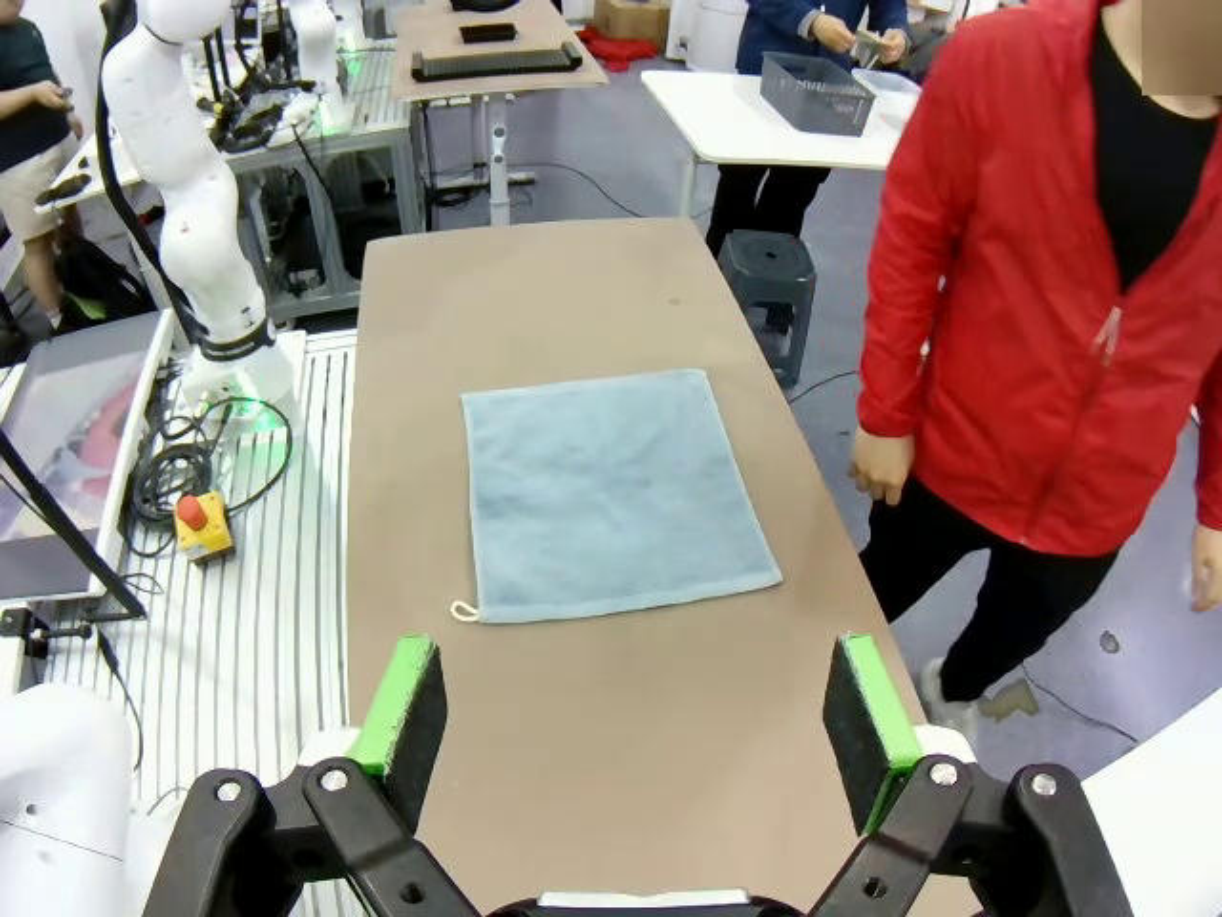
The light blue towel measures 334 mm across.
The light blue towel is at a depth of 834 mm.
